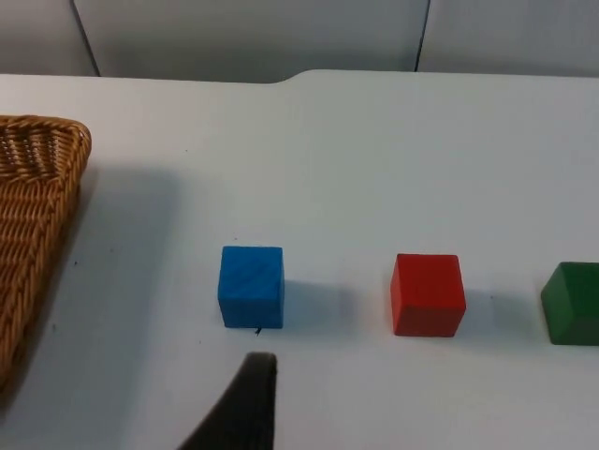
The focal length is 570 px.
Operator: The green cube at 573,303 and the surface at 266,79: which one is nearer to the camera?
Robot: green cube at 573,303
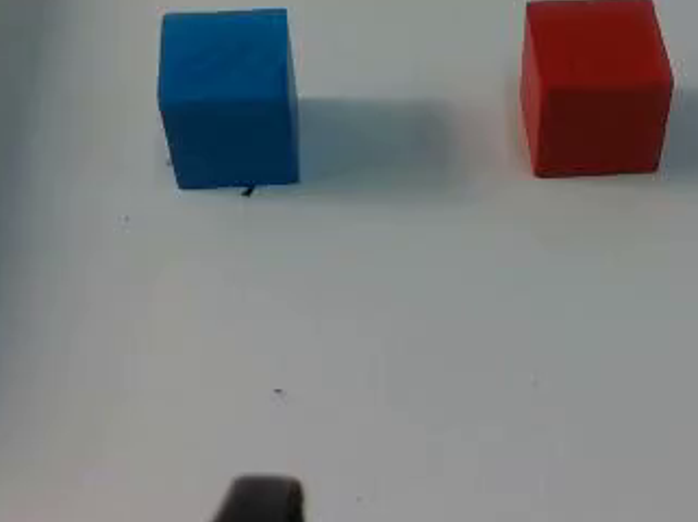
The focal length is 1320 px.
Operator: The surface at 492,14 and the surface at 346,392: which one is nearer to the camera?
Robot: surface at 346,392
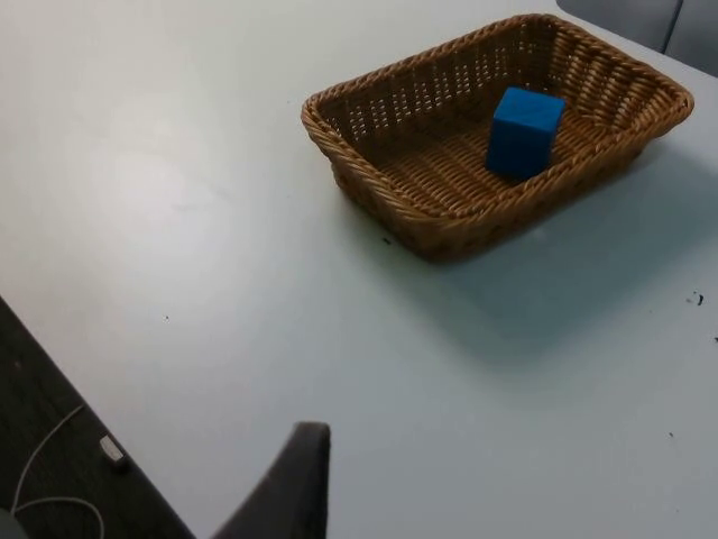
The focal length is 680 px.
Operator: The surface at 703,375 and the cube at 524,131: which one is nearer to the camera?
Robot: surface at 703,375
